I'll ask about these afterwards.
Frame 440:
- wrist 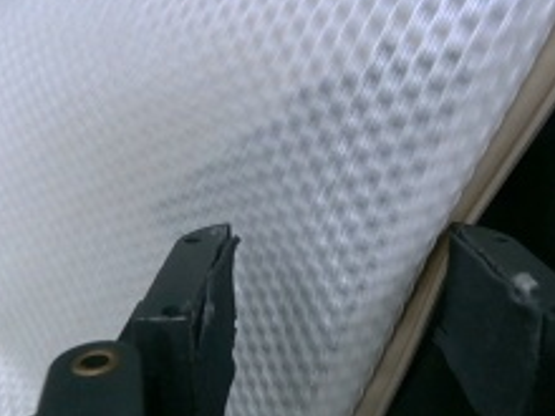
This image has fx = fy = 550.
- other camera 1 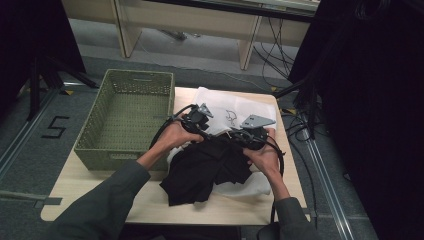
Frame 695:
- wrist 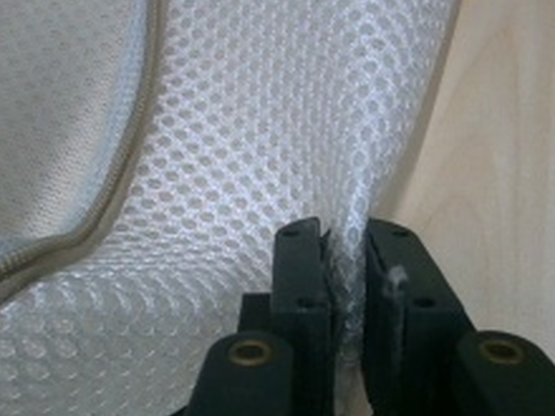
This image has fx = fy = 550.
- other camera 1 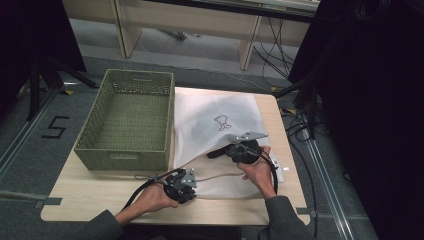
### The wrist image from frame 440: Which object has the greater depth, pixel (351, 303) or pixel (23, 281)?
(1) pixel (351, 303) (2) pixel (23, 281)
2

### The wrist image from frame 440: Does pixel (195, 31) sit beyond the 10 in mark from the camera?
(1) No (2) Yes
1

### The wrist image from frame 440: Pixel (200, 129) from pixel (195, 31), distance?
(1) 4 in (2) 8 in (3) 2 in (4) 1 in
4

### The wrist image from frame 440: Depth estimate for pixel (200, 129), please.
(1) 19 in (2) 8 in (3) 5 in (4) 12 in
3

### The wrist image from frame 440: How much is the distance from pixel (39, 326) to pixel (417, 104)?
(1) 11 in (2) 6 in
2

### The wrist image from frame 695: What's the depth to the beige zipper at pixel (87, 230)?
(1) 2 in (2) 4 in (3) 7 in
2

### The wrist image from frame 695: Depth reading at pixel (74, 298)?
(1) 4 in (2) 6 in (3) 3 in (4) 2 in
1

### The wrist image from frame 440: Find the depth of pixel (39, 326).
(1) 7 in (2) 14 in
1

